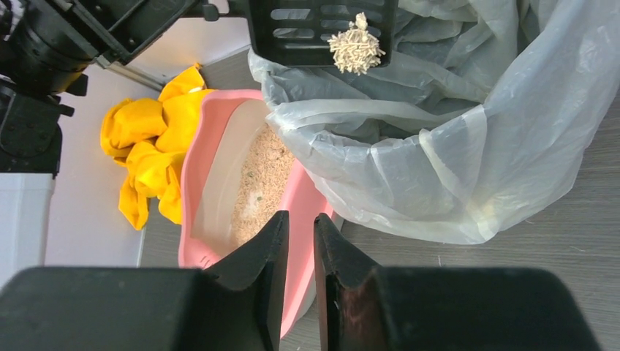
If the end effector travels 9 centimeters straight along where it's pointed, does it stop short of the slotted scoop seen at (x=291, y=25)? Reply YES or NO.
YES.
How much lateral travel brings the tool tip in line with the slotted scoop seen at (x=291, y=25)? Use a full sentence.
The off-center distance of the slotted scoop seen at (x=291, y=25) from the gripper centerline is 0.8 centimeters left.
